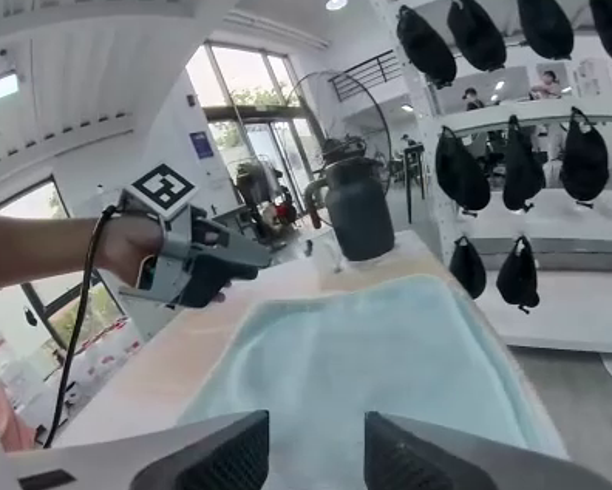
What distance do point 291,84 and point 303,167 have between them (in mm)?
2310

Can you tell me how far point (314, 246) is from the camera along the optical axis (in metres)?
0.491

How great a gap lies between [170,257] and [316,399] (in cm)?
21.4

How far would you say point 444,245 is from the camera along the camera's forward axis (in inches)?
31.55

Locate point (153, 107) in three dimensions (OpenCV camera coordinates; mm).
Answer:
(-1867, -1802, 2559)

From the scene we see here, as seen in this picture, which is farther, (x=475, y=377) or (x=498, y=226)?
(x=498, y=226)

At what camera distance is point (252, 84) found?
15.595 feet

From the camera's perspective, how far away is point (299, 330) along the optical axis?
31.2 centimetres

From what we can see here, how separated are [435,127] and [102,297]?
3733 millimetres

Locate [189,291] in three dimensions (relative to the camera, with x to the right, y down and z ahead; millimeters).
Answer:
(-149, 54, 277)

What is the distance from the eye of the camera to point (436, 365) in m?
0.174

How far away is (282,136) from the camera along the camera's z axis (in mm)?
5211

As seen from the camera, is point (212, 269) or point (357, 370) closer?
point (357, 370)

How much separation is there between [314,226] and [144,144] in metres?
3.543

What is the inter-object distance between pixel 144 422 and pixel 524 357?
137.5cm

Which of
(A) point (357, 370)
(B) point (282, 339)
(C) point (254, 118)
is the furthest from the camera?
(C) point (254, 118)

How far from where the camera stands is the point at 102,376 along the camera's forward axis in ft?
6.108

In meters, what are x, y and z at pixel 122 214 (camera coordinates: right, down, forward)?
(-0.209, -0.045, 0.236)

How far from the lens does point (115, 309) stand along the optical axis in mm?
2578

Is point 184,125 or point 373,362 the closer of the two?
point 373,362

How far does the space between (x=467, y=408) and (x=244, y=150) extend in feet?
15.987

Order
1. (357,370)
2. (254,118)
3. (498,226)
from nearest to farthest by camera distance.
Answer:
1. (357,370)
2. (498,226)
3. (254,118)

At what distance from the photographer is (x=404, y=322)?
25.4 centimetres
